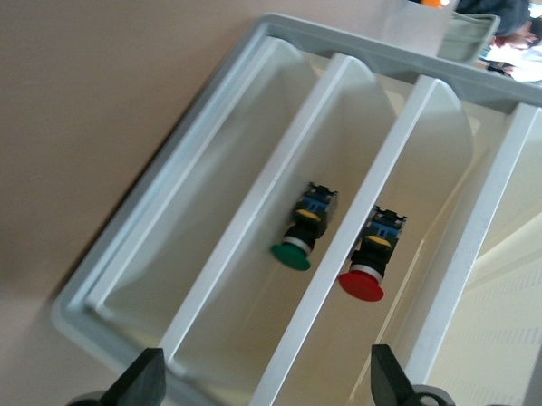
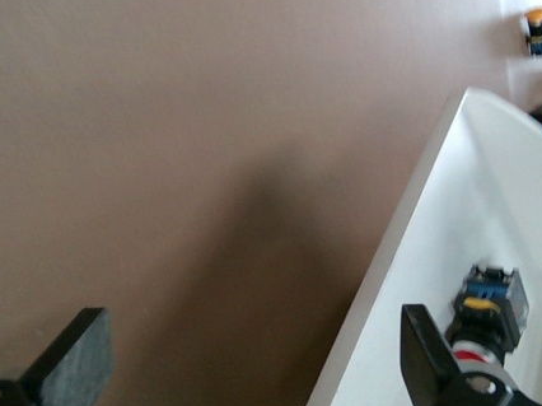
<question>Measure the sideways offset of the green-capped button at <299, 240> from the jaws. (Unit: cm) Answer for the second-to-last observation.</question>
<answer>I'd say 1.6 centimetres to the right.</answer>
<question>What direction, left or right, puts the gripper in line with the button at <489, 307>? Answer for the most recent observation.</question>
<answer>Right, no doubt.</answer>
